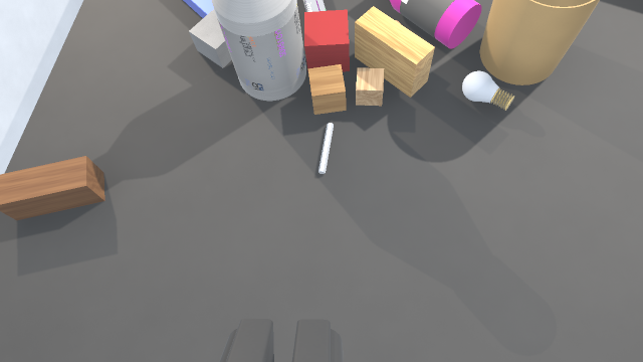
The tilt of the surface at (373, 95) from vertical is 2 deg.
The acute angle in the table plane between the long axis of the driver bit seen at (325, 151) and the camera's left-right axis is 81 deg.
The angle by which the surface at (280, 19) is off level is 89 deg.
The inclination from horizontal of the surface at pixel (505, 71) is 87 deg.
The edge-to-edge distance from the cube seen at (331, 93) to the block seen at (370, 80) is 1 centimetre.
